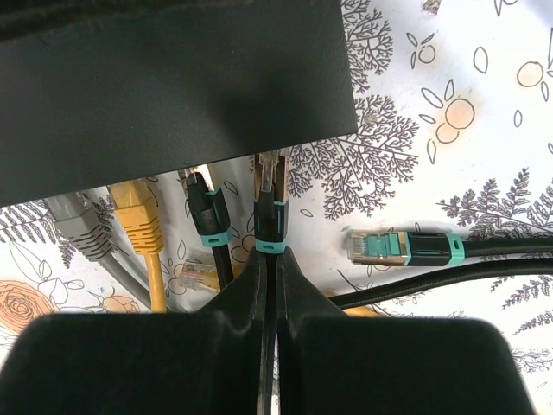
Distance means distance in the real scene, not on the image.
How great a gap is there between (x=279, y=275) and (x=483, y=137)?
0.294ft

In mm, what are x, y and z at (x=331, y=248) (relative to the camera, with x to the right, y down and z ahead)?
(24, 16, 149)

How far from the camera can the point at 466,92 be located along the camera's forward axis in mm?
117

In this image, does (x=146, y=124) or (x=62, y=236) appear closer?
(x=146, y=124)

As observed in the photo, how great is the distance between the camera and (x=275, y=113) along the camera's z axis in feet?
0.332

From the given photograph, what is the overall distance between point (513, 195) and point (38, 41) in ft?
0.558

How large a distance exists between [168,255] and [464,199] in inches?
5.09

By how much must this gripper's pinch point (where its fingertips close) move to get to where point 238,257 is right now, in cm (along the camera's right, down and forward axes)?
(-1.6, 0.2, 0.5)

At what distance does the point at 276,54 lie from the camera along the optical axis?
0.095m

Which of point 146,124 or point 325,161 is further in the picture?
point 325,161

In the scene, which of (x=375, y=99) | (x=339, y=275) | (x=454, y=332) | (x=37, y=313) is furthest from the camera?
(x=37, y=313)

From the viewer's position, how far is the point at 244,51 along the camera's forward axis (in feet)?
0.310

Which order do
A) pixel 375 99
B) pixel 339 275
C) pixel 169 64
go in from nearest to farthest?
1. pixel 169 64
2. pixel 375 99
3. pixel 339 275

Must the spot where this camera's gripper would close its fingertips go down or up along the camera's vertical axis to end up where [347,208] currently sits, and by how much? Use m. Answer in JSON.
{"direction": "up", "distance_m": 0.020}

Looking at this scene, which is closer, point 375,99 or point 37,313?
point 375,99

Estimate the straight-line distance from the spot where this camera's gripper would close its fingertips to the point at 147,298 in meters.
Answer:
0.067

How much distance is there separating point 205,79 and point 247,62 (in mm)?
13

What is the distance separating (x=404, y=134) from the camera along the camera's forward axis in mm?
125

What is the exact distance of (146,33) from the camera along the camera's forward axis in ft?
0.308

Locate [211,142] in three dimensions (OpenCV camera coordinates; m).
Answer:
(-0.020, -0.022, 0.106)

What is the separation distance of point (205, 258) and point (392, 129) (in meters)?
0.096

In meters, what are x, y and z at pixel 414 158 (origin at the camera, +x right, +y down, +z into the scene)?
(0.052, -0.020, 0.129)

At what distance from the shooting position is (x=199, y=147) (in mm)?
107

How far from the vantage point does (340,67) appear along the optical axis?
0.095 m

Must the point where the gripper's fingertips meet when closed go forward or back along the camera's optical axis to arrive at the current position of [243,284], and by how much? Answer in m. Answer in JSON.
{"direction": "back", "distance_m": 0.051}

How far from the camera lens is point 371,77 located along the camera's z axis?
4.62 inches
